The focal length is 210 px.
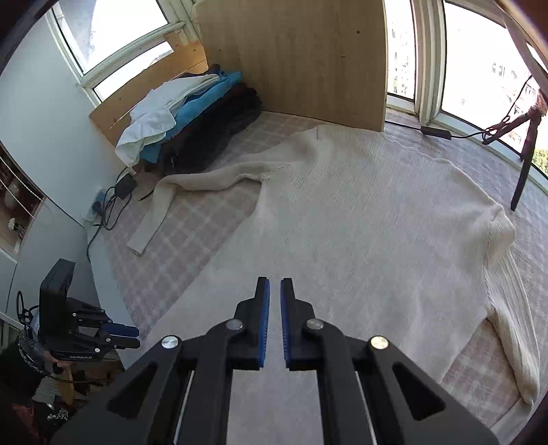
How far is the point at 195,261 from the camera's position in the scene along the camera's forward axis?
29.3cm

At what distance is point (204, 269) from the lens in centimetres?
27.6

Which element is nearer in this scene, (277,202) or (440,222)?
(440,222)

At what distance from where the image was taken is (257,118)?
494 mm

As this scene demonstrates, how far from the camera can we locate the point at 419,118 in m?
0.342

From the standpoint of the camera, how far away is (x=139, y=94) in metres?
0.483

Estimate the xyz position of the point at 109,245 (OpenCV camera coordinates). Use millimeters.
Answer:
(-414, 44, 407)

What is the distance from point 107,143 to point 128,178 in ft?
0.565

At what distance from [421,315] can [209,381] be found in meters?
0.213

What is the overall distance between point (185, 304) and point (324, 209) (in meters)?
0.227

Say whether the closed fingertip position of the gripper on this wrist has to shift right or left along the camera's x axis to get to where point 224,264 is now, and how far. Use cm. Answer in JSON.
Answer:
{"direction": "left", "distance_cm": 6.8}

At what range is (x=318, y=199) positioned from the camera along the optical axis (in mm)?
283

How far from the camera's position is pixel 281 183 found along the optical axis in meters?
0.321

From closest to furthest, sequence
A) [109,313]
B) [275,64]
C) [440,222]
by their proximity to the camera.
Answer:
[440,222] → [109,313] → [275,64]

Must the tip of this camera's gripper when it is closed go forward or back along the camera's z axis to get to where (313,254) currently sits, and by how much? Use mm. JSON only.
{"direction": "forward", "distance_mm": 111}

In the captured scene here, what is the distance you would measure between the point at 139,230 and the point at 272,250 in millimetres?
321

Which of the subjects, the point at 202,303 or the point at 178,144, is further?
the point at 178,144

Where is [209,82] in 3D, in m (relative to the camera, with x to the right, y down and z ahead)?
(-0.146, -0.325, 0.373)

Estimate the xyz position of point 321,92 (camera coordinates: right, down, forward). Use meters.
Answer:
(0.097, -0.283, 0.366)

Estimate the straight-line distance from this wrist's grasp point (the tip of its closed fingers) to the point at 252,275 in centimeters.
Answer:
12.6

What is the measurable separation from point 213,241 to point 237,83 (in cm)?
41.7

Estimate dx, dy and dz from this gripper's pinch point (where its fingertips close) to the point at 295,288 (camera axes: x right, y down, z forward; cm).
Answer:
(2.1, 3.0, 9.5)

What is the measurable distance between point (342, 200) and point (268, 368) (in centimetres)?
22.5

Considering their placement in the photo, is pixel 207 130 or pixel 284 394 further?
pixel 207 130

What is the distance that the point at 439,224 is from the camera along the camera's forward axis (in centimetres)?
20.8

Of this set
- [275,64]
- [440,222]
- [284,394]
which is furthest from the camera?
[275,64]

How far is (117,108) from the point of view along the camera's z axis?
44.8 centimetres
